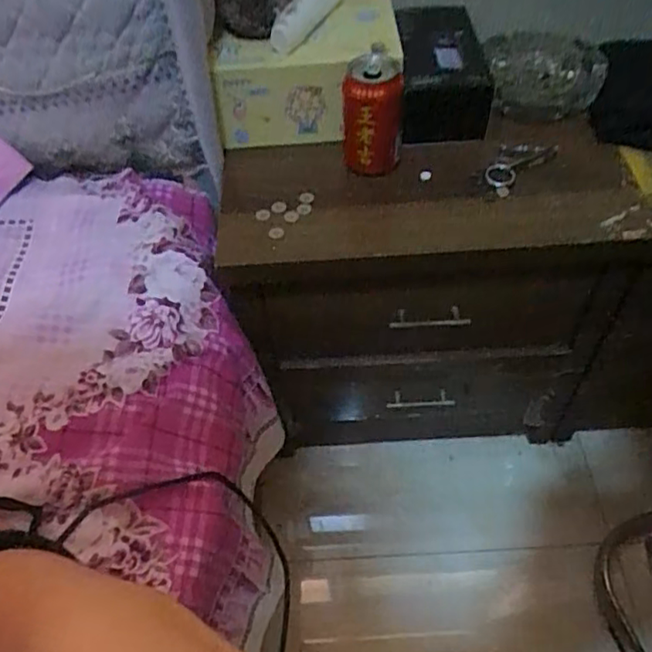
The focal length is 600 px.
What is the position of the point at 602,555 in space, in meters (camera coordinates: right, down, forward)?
(0.387, 0.321, 0.846)

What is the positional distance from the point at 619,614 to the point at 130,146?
85.5cm

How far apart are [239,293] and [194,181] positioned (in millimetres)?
172

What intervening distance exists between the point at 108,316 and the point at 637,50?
2.157ft

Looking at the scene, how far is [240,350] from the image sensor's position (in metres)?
0.638

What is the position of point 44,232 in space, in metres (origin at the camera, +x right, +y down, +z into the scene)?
(-0.303, -0.100, 0.651)

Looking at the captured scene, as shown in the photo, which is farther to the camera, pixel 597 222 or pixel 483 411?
pixel 483 411

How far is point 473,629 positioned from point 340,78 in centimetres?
74.1

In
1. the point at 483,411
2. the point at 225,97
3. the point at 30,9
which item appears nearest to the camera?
the point at 30,9

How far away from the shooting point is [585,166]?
26.58 inches

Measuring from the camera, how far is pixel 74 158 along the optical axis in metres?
0.702

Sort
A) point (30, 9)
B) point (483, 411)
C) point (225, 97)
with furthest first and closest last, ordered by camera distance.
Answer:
point (483, 411)
point (225, 97)
point (30, 9)

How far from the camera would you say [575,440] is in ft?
3.159

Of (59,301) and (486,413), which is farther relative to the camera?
(486,413)

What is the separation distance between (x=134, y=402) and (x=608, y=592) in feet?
2.238

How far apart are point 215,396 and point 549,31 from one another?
0.636 meters

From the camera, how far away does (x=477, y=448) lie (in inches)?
38.42

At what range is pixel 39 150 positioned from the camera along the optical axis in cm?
69.6

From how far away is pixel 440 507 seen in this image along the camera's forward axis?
93.3 centimetres

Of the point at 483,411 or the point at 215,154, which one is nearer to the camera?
the point at 215,154

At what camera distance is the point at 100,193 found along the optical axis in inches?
26.73

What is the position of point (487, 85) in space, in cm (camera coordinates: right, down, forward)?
(18.1, -27.0, 67.8)

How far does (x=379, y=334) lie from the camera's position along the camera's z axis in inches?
28.83
